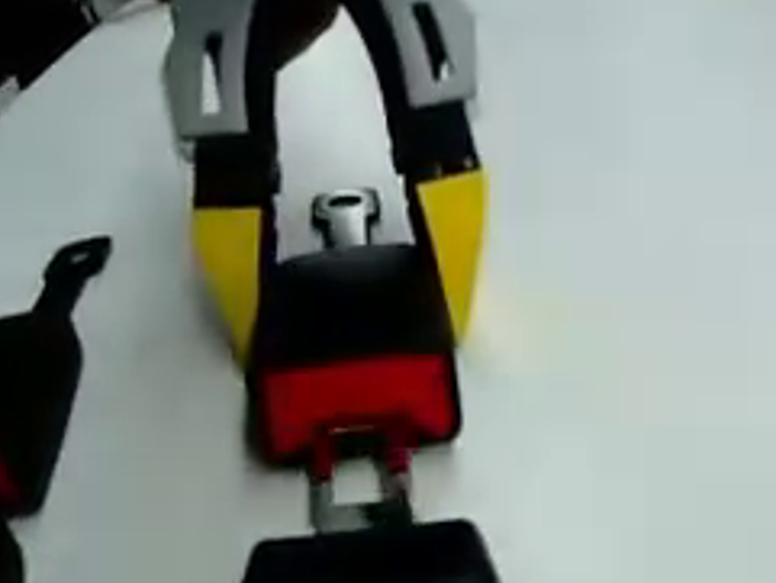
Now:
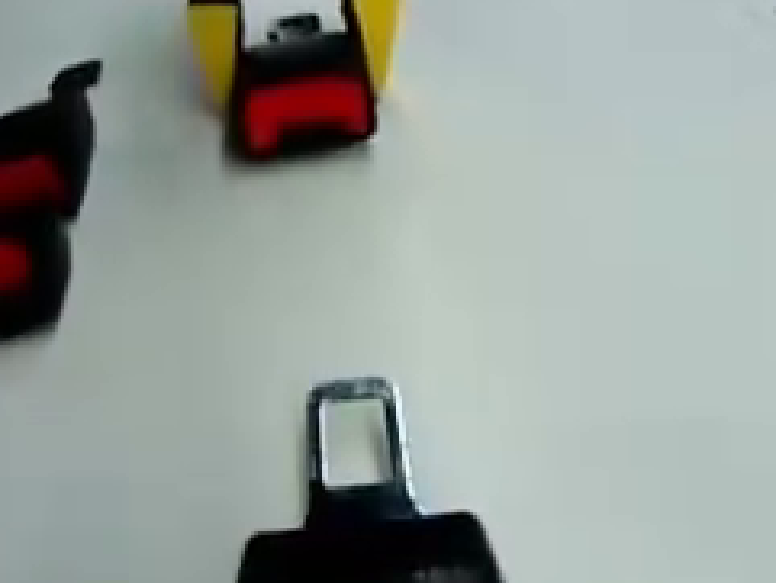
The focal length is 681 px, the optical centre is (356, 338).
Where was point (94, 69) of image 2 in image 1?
[102, 249]
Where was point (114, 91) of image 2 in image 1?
[123, 282]
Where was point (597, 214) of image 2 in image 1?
[758, 560]
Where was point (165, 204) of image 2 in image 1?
[155, 504]
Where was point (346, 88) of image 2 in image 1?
[410, 364]
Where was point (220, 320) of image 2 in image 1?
out of view
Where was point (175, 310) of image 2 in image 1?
out of view
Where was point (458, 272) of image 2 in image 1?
out of view
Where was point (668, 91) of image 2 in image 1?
out of view
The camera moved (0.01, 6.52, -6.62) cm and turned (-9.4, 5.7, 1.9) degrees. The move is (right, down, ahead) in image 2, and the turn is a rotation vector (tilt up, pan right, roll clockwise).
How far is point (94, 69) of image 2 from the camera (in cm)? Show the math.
In image 1: (102, 249)
Lens distortion: too large to triangulate
Depth ≈ 31.7 cm
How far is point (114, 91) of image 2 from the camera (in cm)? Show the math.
In image 1: (123, 282)
Lens distortion: too large to triangulate
Depth ≈ 30.4 cm
